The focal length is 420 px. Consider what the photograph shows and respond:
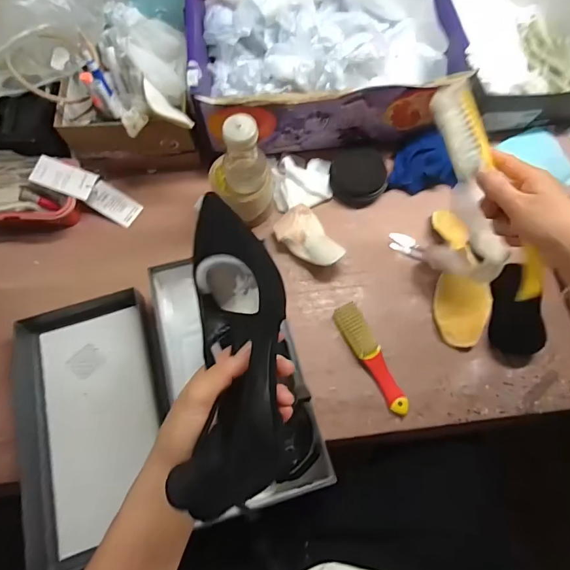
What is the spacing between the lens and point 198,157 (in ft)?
2.11

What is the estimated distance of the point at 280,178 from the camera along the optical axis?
2.115ft

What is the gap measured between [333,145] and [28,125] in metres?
0.44

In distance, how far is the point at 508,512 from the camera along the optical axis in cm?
118.2

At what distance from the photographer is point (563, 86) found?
67.0 centimetres

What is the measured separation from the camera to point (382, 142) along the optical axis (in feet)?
2.17

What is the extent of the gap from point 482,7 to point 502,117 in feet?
0.69

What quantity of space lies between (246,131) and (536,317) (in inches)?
17.77

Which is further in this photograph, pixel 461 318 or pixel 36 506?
pixel 461 318

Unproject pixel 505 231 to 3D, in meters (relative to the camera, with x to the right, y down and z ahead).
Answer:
(0.219, -0.054, 0.402)

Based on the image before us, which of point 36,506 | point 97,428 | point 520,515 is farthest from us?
point 520,515

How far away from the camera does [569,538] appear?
1.07 meters

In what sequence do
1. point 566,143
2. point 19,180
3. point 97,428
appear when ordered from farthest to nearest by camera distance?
point 566,143
point 19,180
point 97,428

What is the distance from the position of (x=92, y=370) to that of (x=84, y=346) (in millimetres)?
37

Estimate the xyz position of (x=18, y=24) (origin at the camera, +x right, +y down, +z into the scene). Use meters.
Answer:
(-0.345, -0.340, 0.527)

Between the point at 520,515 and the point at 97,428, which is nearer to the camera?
the point at 97,428

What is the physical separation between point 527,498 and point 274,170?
3.743 feet

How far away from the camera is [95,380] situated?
572 mm

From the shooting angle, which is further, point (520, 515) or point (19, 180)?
point (520, 515)

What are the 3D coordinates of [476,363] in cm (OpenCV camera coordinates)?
(26.3, 10.4, 57.2)

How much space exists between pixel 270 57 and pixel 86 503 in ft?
2.05

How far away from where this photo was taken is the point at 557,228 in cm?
34.9

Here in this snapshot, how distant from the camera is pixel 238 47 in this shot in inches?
25.92
